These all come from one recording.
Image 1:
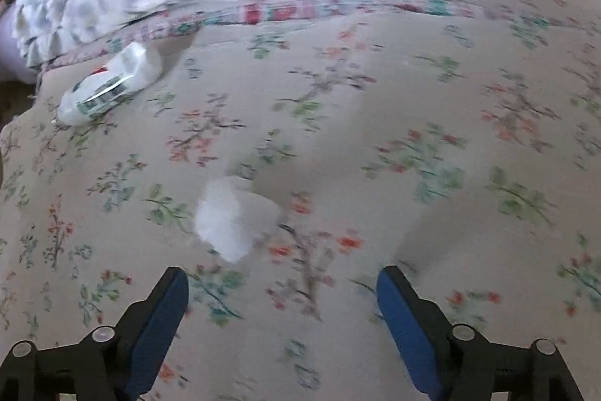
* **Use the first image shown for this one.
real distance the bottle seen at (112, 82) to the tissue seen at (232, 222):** 0.162 metres
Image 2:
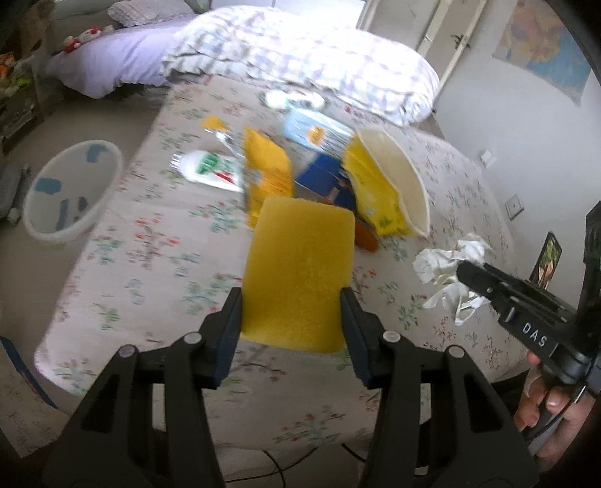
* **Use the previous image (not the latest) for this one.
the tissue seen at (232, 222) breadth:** 0.037 metres
